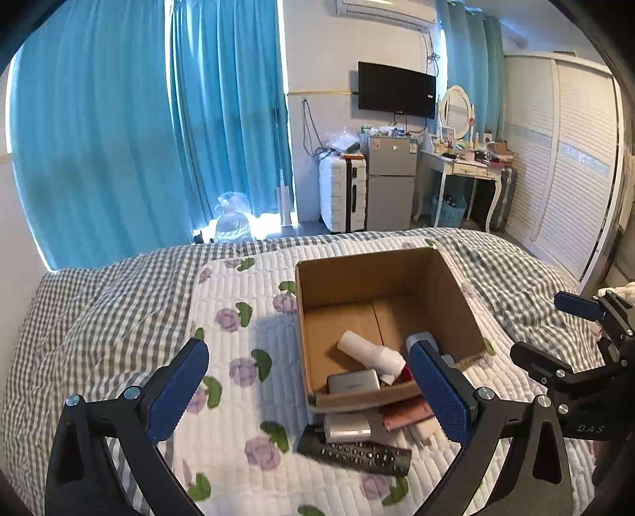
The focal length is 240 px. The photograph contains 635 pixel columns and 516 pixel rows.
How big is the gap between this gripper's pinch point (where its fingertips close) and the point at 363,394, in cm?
12.7

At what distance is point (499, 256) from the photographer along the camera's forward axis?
445mm

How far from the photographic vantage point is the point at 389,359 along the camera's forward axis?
0.299 m

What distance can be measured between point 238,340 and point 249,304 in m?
0.075

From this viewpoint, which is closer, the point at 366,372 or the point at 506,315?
the point at 366,372

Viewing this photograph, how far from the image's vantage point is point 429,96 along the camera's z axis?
1.519m

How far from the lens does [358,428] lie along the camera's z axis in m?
0.250

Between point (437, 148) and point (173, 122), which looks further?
point (437, 148)

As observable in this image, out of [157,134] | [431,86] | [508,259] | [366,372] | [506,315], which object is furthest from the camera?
[431,86]

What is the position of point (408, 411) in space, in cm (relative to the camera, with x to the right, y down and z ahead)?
(12.5, 17.3, 25.1)

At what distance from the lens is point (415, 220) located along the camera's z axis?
2122 millimetres

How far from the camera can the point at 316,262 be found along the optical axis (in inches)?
13.22

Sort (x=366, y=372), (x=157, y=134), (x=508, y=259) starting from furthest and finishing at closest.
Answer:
(x=157, y=134), (x=508, y=259), (x=366, y=372)

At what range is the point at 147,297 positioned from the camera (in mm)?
385

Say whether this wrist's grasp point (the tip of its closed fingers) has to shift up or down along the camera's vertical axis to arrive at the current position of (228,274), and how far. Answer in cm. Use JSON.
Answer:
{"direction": "up", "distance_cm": 3.0}

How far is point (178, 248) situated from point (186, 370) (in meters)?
0.529

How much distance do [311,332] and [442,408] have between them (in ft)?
1.031

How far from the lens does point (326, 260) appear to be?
33.5 cm

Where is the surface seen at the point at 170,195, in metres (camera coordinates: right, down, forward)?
(-1.010, -0.562, 1.530)

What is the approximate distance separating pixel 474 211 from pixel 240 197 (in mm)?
2294

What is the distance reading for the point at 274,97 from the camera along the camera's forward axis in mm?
1626

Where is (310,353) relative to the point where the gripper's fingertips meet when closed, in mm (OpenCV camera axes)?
(4, 87, 221)

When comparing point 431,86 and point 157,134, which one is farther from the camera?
point 431,86

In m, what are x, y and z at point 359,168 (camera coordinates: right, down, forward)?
(0.357, -0.719, 1.573)

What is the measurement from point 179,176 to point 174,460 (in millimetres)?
2007

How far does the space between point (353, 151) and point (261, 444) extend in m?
1.738

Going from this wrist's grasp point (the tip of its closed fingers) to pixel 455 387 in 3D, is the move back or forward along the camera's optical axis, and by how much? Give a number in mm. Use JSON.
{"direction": "back", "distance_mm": 63}
